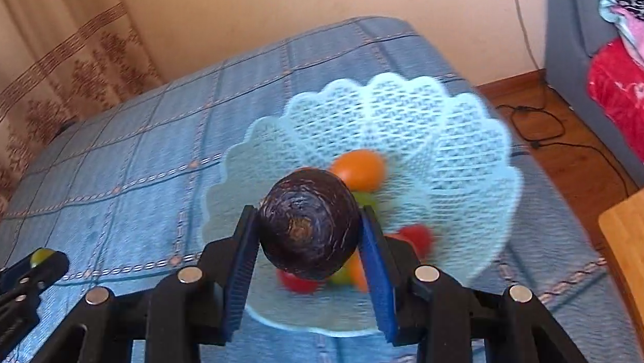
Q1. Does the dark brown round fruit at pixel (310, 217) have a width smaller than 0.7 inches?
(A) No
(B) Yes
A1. (A) No

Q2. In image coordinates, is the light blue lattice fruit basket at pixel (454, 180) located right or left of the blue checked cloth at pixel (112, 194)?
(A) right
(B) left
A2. (A) right

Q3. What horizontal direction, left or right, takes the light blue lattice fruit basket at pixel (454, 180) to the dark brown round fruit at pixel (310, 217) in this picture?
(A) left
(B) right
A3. (A) left

